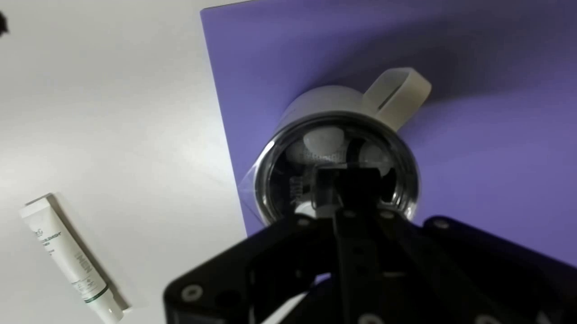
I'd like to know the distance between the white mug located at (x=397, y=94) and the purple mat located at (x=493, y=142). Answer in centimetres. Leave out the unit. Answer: 13.2
